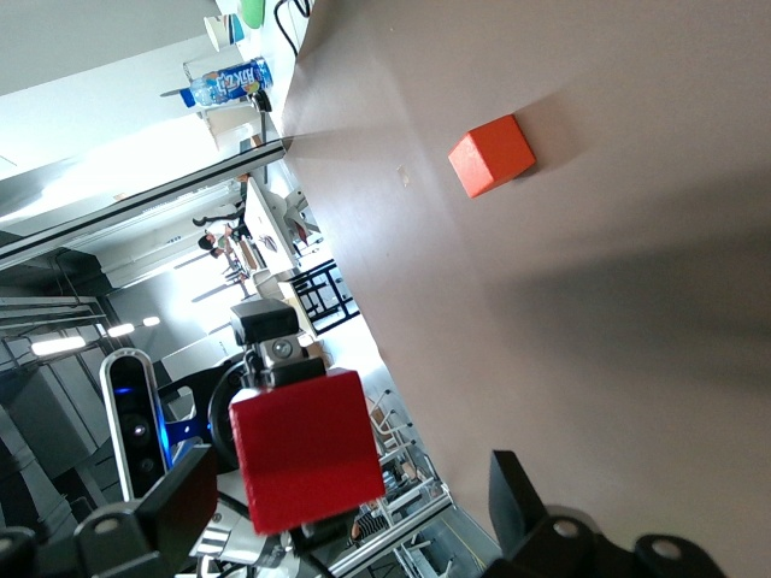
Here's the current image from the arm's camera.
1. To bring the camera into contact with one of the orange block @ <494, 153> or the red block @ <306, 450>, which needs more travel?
the orange block
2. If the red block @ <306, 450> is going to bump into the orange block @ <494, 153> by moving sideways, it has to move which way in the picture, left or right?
right
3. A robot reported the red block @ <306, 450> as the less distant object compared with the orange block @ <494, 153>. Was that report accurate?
yes
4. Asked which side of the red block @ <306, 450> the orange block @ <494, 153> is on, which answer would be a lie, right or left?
left
